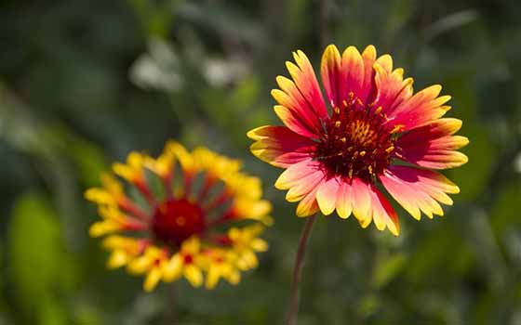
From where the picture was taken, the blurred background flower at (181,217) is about 0.392 m away.
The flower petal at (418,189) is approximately 0.013 m in width.
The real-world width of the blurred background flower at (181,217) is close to 0.065 m.
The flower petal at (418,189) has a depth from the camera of 0.321 m.
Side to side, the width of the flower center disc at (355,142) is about 0.021 m.
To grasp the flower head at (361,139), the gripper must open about 0.056 m.
